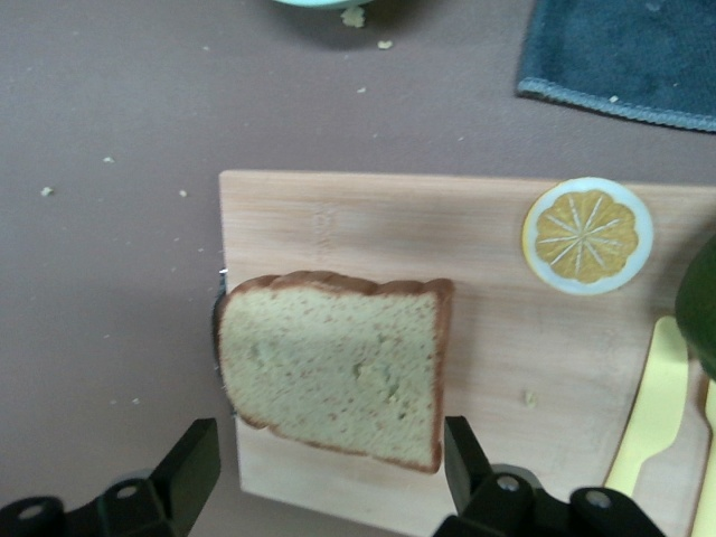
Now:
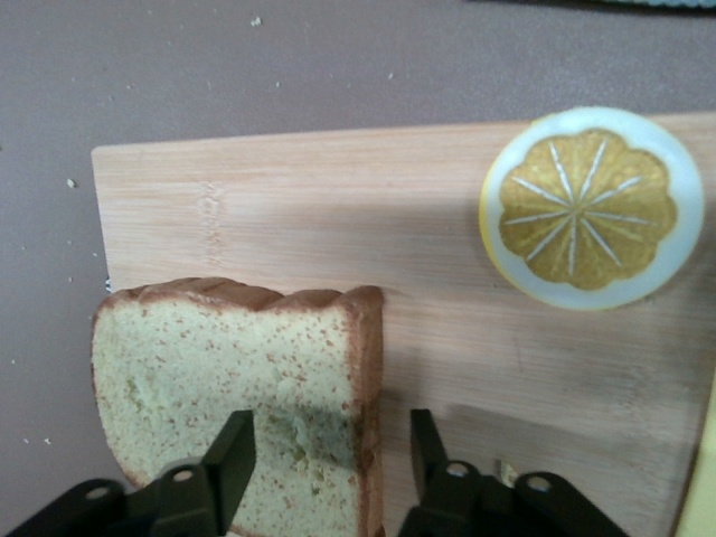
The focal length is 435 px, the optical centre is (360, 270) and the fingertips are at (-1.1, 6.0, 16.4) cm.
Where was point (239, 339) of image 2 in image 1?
[353, 314]
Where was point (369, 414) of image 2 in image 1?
[444, 362]
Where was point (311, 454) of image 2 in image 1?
[401, 391]
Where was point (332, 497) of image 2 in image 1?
[414, 418]
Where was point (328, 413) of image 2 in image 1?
[417, 362]
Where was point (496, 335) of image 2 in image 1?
[526, 310]
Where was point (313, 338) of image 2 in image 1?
[410, 313]
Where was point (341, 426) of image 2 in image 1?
[425, 370]
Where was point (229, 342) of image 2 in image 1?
[345, 317]
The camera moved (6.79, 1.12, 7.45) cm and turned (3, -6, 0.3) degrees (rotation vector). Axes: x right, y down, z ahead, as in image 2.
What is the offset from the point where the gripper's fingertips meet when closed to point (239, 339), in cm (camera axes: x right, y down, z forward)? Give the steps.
Same point in image 1: (353, 314)
Lens distortion: small
Corrected for the turn = (353, 314) rotated by (-3, 6, -0.3) degrees = (399, 337)
Disparity in x = 399 - 239 = 160 px
Pixels from centre = 399 - 360 = 39 px
Depth = (focal length * move right - pixels from centre * move ahead) / disparity = (435 * 6.79 - 39 * 7.45) / 160 = (2953.65 - 290.55) / 160 = 2663.1 / 160 = 16.6 cm
Right of the camera = (x - centre x) * depth / focal length = (239 - 360) * 16.6 / 435 = -4.6 cm
Down from the camera = (y - centre y) * depth / focal length = (339 - 270) * 16.6 / 435 = 2.6 cm
Offset = (right, down, depth) - fingertips = (-4.6, 2.6, 16.6) - (-1.1, 6.0, 16.4) = (-3.5, -3.4, 0.2) cm
Between the fingers? no
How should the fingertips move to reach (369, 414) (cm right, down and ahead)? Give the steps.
Same point in image 1: (444, 362)
Lens distortion: small
Corrected for the turn = (444, 362) rotated by (-3, 6, -0.3) degrees = (494, 388)
Disparity in x = 494 - 369 = 125 px
Pixels from centre = 494 - 360 = 134 px
Depth = (focal length * move right - pixels from centre * move ahead) / disparity = (435 * 6.79 - 134 * 7.45) / 125 = (2953.65 - 998.3) / 125 = 1955.35 / 125 = 15.6 cm
Right of the camera = (x - centre x) * depth / focal length = (369 - 360) * 15.6 / 435 = 0.3 cm
Down from the camera = (y - centre y) * depth / focal length = (414 - 270) * 15.6 / 435 = 5.2 cm
Offset = (right, down, depth) - fingertips = (0.3, 5.2, 15.6) - (-1.1, 6.0, 16.4) = (1.4, -0.8, -0.8) cm
Between the fingers? yes
